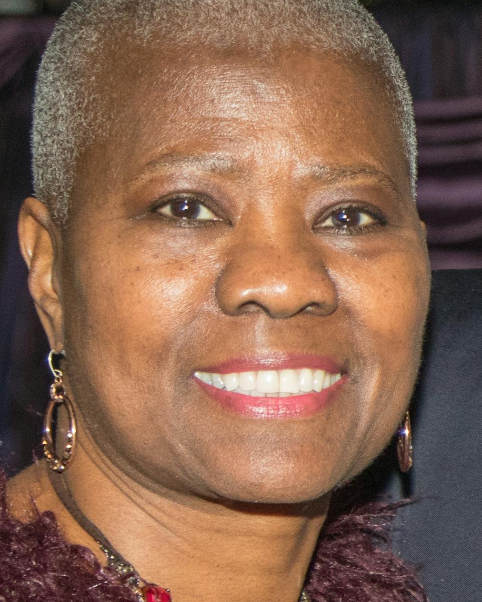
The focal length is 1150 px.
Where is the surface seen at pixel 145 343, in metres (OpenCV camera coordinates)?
(-0.10, 0.05, 1.26)

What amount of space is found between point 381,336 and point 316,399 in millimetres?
114

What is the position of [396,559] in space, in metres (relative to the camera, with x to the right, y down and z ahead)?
(0.23, 0.38, 1.70)

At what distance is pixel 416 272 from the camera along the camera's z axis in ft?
4.54

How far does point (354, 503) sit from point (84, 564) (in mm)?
554

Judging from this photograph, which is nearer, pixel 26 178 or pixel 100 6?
pixel 100 6

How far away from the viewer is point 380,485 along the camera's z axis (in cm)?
183

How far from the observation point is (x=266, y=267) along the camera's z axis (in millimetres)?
1227

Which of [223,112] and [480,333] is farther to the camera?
[480,333]

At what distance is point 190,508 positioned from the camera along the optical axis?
1.36m

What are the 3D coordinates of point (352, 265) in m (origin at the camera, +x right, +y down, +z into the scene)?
(0.13, -0.04, 1.31)

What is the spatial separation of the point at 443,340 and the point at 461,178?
2.48 feet

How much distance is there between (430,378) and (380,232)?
550mm

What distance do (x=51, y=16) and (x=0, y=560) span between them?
4.74 feet

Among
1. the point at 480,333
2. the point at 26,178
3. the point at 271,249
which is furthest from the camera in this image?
the point at 26,178

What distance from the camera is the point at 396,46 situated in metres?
2.48

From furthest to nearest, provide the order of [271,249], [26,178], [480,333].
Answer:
[26,178] → [480,333] → [271,249]

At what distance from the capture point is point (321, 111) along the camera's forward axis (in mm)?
1295

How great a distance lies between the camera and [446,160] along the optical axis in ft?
8.25

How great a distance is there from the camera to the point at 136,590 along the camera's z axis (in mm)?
1334

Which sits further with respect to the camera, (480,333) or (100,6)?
(480,333)

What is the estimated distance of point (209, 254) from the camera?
4.16 feet

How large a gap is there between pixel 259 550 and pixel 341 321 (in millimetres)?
314
